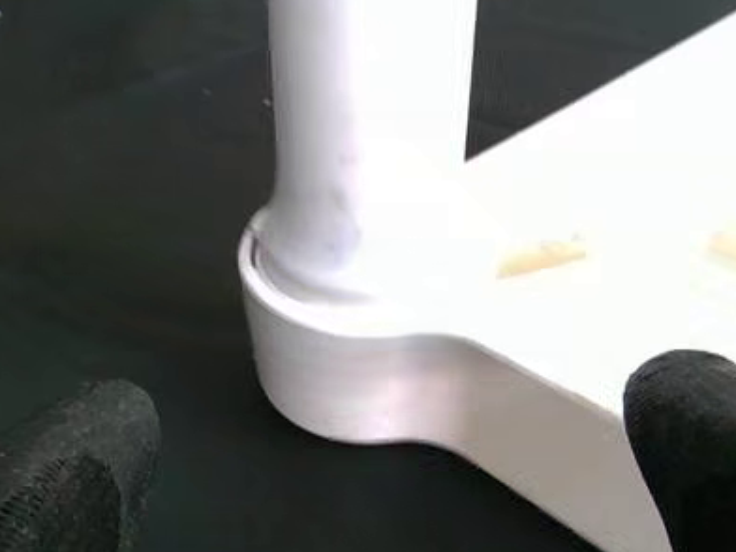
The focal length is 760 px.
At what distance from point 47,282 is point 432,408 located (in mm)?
131

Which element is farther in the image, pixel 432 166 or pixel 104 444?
pixel 432 166

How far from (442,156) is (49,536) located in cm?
11.3

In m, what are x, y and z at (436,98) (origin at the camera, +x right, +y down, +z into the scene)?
(0.013, -0.034, 0.150)

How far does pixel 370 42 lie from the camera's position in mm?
139

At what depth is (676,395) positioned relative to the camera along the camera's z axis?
0.295 ft

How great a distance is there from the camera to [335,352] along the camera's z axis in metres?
0.16

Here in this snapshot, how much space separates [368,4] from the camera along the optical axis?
13.6 centimetres

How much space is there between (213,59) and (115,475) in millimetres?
326

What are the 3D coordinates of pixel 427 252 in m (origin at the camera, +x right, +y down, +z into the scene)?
(0.012, -0.005, 0.164)

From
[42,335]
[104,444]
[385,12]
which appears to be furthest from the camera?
[42,335]

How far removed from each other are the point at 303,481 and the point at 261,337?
3.4 centimetres

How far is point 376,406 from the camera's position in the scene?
0.553 ft

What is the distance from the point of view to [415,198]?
0.16m

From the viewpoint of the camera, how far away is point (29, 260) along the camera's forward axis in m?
0.24

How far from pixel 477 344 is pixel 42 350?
125 millimetres

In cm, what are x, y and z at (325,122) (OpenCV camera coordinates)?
(-0.8, -3.0, 15.0)

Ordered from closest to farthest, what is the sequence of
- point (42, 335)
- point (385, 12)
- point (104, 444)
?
point (104, 444), point (385, 12), point (42, 335)

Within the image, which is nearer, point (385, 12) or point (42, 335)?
point (385, 12)

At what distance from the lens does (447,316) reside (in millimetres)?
157

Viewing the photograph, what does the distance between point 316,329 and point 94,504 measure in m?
0.09

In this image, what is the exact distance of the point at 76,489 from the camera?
0.07m
